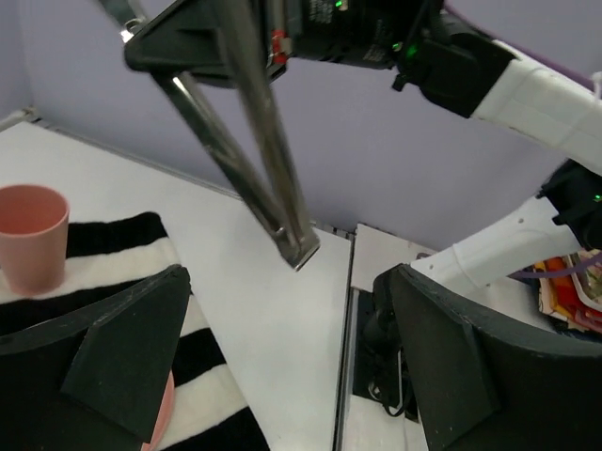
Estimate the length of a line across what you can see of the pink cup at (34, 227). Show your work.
True span ~ 14.1 cm
Edge pixels: (34, 185), (34, 295)
Span in the image = 295 - 185 = 110 px
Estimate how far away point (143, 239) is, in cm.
58.6
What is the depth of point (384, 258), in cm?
74.9
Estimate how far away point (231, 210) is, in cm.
72.1
